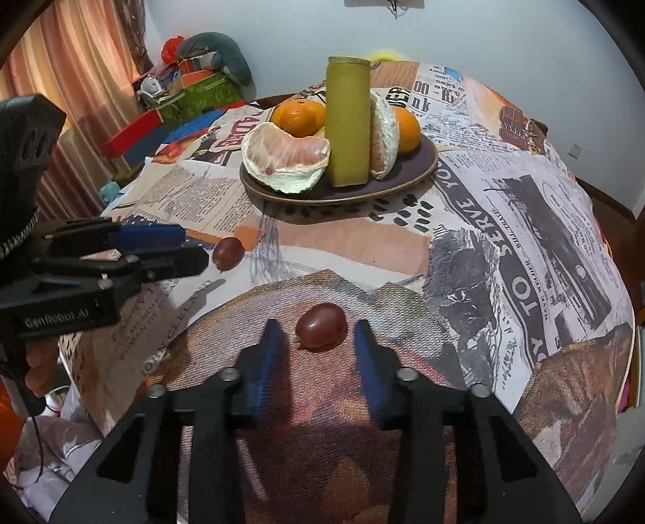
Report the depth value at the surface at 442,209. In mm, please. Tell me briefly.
In this image, the depth of the surface at 442,209 is roughly 172 mm.
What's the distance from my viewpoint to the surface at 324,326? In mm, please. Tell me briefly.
The z-distance from the camera to the surface at 324,326 is 117 mm.
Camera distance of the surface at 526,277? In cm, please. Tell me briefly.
The surface at 526,277 is at a depth of 12 cm.
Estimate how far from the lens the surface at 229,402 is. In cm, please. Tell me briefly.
The surface at 229,402 appears at a camera distance of 7 cm.
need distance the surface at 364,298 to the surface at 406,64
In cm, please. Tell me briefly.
The distance of the surface at 364,298 from the surface at 406,64 is about 61 cm.
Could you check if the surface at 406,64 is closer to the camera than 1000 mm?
yes
